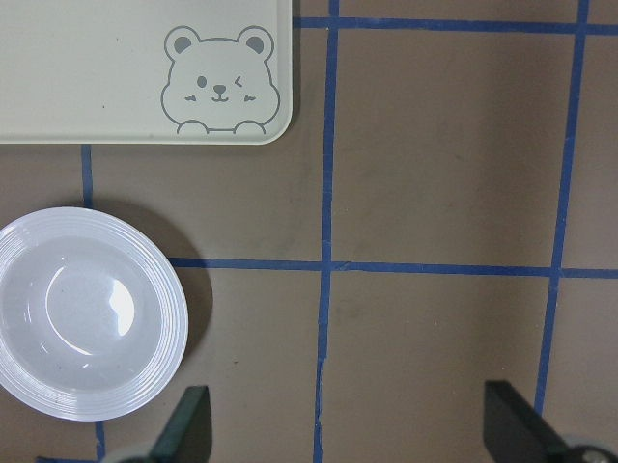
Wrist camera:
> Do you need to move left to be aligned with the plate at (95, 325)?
Yes
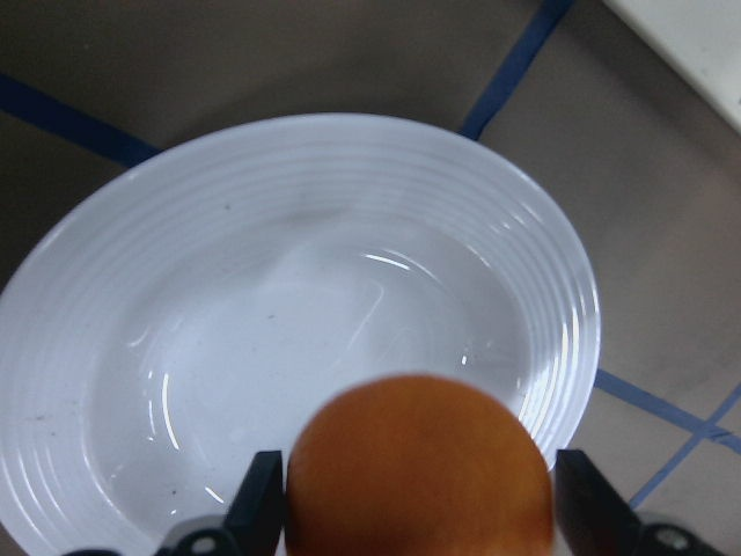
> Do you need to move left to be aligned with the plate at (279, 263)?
Yes
